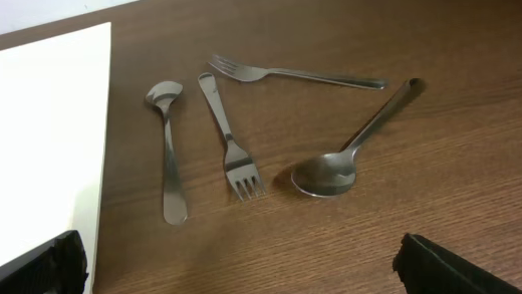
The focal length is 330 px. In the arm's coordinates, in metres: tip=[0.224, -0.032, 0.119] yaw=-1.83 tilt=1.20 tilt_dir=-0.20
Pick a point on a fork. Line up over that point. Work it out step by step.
Fork: pixel (242, 175)
Going straight down, the gripper lands: below the image
Offset right in the image ≈ -0.020 m
Offset up in the image ≈ 0.123 m
Image right, in the arm's axes = (cos(yaw), sin(yaw)) = (cos(-1.83), sin(-1.83)) = (-0.256, -0.967)
Image up, in the arm's axes = (-sin(yaw), cos(yaw)) = (0.967, -0.256)
Move = offset right × image right + offset up × image up = -0.020 × (-0.256, -0.967) + 0.123 × (0.967, -0.256) = (0.124, -0.012) m
Goal = tip + move = (0.224, -0.032) + (0.124, -0.012) = (0.348, -0.044) m
Distance to move = √(0.124² + (-0.012)²) = 0.125 m
Lined up to begin with (within 0.02 m)? 0.125 ≥ 0.02, so no
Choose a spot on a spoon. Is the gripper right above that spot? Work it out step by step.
Spoon: pixel (165, 91)
Going straight down, the gripper lands: below the image
Offset right in the image ≈ -0.110 m
Offset up in the image ≈ 0.246 m
Image right, in the arm's axes = (cos(yaw), sin(yaw)) = (cos(-1.83), sin(-1.83)) = (-0.256, -0.967)
Image up, in the arm's axes = (-sin(yaw), cos(yaw)) = (0.967, -0.256)
Move = offset right × image right + offset up × image up = -0.110 × (-0.256, -0.967) + 0.246 × (0.967, -0.256) = (0.266, 0.043) m
Goal = tip + move = (0.224, -0.032) + (0.266, 0.043) = (0.490, 0.011) m
Distance to move = √(0.266² + 0.043²) = 0.269 m
Lined up (within 0.02 m)? 0.269 ≥ 0.02, so no
